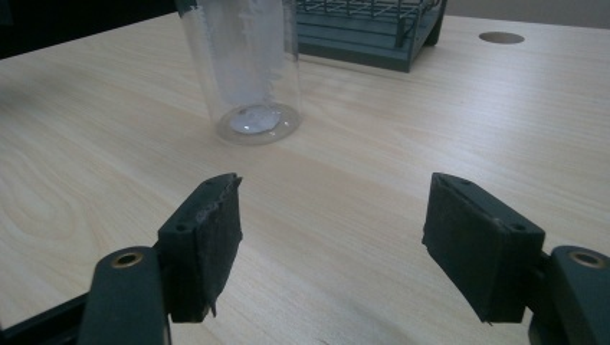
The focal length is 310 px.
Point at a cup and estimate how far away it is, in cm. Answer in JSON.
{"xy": [240, 32], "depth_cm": 18.6}
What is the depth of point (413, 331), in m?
0.12
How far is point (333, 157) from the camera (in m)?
0.21
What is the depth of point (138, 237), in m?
0.17
